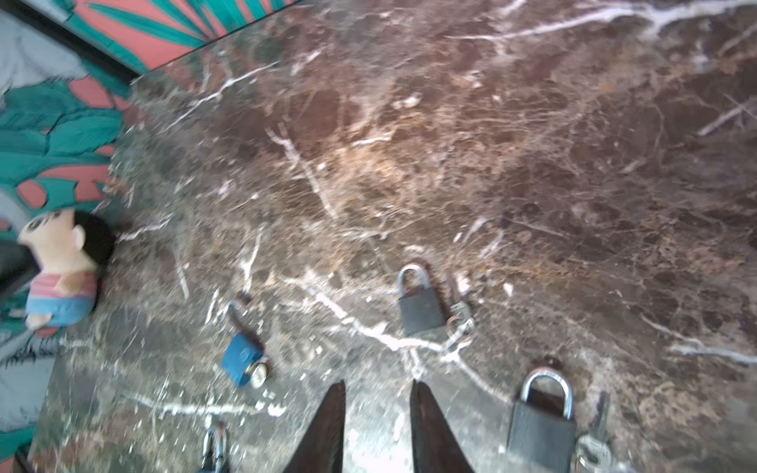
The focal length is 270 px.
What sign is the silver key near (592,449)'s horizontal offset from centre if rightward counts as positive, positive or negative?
Positive.
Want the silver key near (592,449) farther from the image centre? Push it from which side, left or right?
Left.
